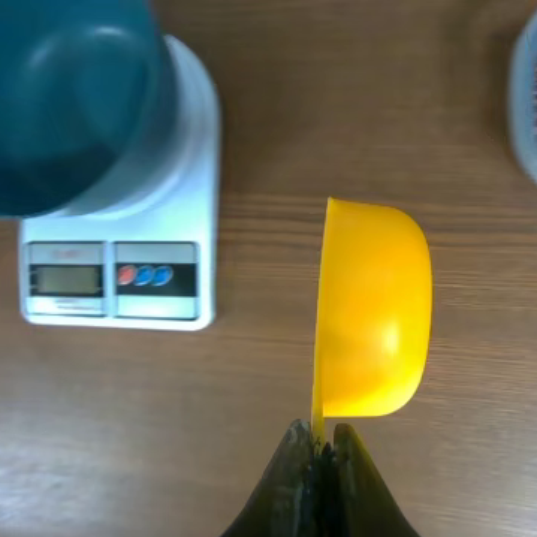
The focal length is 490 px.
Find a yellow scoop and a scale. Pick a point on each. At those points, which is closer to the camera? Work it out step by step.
Yellow scoop: pixel (374, 299), depth ~ 10.1 cm
Scale: pixel (115, 262), depth ~ 35.3 cm
Depths: 10.1 < 35.3
Closer to the camera: yellow scoop
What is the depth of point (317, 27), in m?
0.361
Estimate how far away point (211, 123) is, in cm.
34.5
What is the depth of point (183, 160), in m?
0.333
